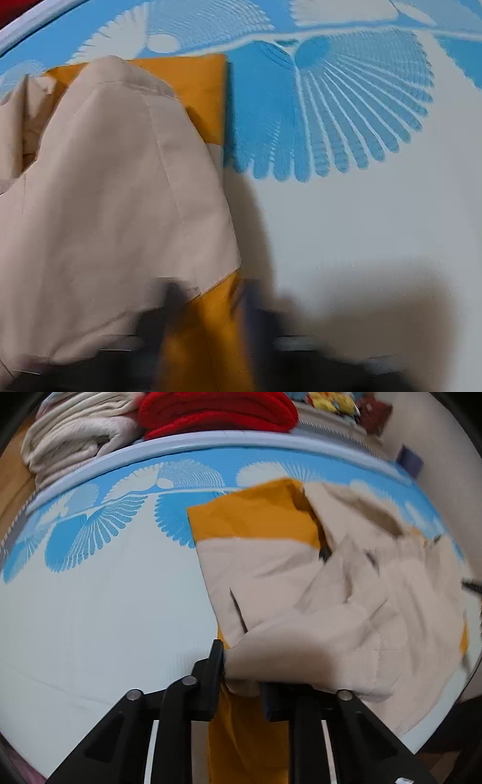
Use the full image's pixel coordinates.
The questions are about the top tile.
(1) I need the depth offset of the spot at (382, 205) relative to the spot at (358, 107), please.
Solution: Around -3.5 centimetres.
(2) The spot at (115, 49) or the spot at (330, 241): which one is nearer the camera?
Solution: The spot at (330, 241).
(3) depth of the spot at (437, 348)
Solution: Around 13.8 centimetres.
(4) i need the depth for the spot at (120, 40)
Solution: Around 31.7 centimetres.
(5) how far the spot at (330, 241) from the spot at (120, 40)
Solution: Around 33.1 centimetres.
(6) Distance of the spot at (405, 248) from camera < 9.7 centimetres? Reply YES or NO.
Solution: NO.
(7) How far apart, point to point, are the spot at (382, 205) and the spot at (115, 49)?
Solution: Around 33.0 centimetres.
